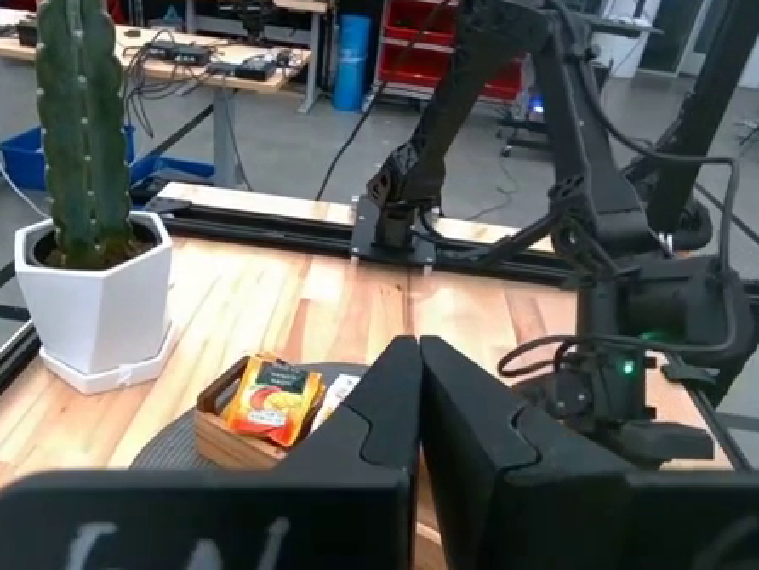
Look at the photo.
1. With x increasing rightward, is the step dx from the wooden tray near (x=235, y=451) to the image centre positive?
yes
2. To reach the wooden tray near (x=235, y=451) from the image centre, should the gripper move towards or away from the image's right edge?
away from
